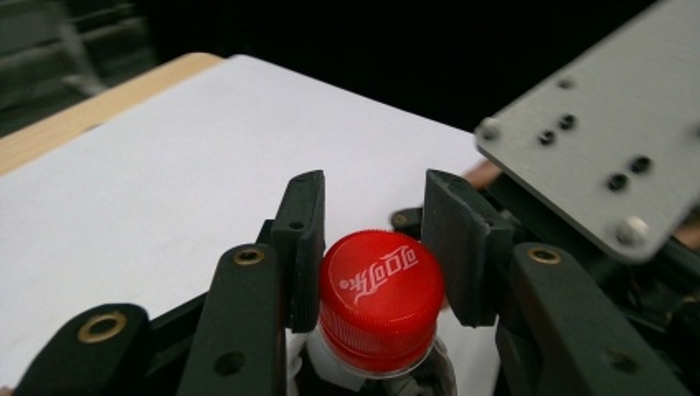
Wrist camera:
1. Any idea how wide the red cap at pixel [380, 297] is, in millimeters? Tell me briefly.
To fit around the red cap at pixel [380, 297], the fingers should spread 29 mm.
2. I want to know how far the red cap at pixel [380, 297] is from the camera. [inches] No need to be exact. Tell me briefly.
The range from the camera to the red cap at pixel [380, 297] is 3 in.
